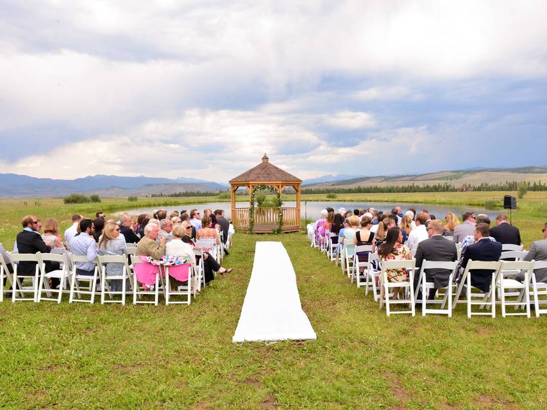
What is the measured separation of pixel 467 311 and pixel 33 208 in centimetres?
4066

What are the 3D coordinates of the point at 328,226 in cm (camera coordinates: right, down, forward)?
(161, 64, 1141)

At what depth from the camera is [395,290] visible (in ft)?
21.4

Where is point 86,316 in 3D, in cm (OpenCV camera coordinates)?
(-280, 166, 578)

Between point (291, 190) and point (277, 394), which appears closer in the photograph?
point (277, 394)

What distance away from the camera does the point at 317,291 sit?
24.0 feet

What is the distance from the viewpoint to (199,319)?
5.70 m

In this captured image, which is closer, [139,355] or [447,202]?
[139,355]

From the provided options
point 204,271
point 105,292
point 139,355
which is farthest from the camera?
point 204,271

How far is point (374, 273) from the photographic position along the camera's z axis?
21.5 feet

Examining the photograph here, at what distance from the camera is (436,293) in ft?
20.6

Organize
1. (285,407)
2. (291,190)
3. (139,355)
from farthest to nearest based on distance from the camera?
(291,190), (139,355), (285,407)

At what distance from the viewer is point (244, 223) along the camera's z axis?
1948cm

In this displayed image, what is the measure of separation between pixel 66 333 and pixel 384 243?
485 cm

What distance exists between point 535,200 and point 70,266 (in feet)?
158

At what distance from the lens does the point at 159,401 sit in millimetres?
3511

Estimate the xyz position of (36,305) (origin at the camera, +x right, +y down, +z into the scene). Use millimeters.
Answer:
(-3862, 1650, 6310)

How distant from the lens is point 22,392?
3.67 meters

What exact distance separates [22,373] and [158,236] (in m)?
3.86

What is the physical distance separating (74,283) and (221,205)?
43.9 metres

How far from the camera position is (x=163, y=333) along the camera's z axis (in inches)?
202

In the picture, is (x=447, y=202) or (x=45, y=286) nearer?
(x=45, y=286)

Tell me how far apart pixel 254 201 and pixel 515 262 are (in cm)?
1578
